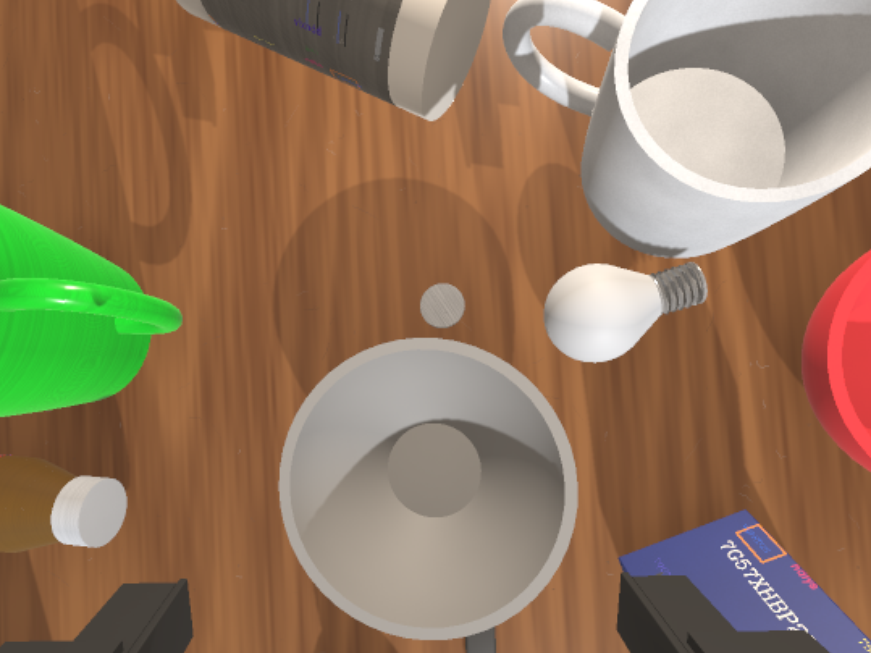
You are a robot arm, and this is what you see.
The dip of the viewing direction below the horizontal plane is 81 deg.
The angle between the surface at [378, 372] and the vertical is 26 deg.
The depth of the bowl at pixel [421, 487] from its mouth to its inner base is 4 cm.
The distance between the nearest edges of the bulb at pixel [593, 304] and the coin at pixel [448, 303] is 4 cm.
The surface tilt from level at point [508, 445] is 53 deg.
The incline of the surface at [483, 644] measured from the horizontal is 0 deg.
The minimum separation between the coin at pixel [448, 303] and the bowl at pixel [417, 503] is 3 cm.
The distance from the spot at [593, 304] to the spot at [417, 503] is 11 cm.
